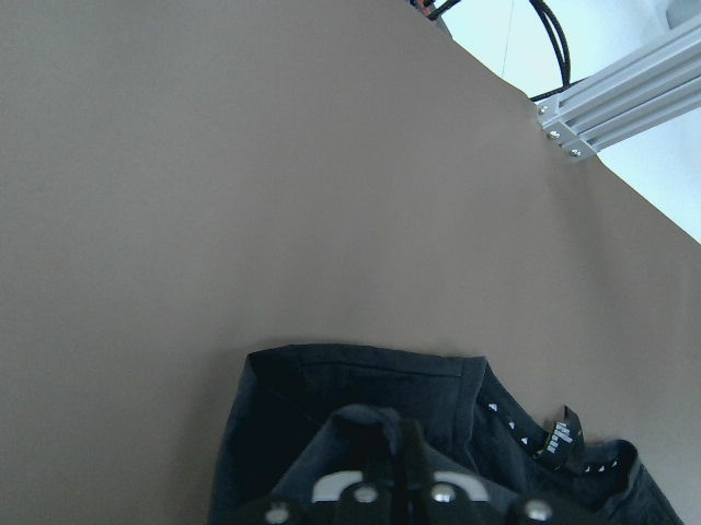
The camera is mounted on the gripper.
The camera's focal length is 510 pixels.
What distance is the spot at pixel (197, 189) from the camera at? 28.4 cm
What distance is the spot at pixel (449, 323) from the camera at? 36.1 cm
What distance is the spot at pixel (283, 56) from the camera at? 34.0 cm
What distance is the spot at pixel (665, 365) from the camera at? 49.5 cm
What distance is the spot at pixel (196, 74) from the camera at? 30.3 cm
